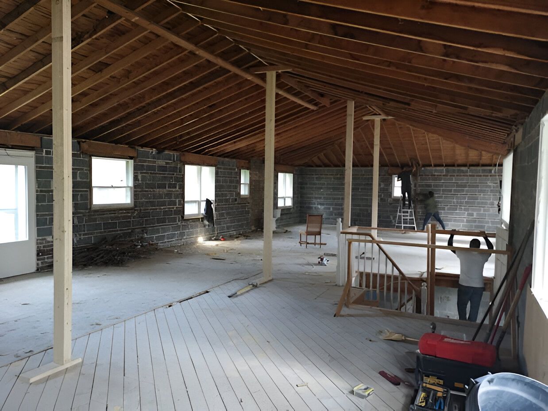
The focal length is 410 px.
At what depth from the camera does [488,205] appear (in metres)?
14.5

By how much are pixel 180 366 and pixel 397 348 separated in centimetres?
221

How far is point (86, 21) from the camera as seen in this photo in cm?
512

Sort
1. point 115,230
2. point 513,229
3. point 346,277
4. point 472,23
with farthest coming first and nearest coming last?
1. point 115,230
2. point 346,277
3. point 513,229
4. point 472,23

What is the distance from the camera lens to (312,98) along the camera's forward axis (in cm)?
981

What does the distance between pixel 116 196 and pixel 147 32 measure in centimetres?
464

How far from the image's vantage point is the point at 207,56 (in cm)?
628

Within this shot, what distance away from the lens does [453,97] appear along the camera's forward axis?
15.0 feet

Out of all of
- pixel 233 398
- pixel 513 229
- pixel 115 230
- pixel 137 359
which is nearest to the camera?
pixel 233 398

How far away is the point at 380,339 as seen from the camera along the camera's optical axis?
4.48 m

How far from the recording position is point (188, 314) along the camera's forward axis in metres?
5.12

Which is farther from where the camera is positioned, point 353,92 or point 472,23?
point 353,92

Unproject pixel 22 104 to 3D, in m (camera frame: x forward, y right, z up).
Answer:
(6.20, -3.84, 1.54)

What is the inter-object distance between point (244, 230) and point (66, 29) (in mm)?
10876

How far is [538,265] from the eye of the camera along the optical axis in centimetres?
318

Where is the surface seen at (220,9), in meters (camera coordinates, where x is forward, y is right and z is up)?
(4.48, -0.59, 2.16)

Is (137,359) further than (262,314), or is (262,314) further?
(262,314)

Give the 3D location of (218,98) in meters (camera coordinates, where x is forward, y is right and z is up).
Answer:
(8.33, -1.14, 2.18)

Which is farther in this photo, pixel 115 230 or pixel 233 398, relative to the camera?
pixel 115 230

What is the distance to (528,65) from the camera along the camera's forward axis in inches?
118

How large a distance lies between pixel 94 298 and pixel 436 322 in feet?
15.2

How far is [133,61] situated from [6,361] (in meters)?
4.20

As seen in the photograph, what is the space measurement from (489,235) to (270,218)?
3.31 metres
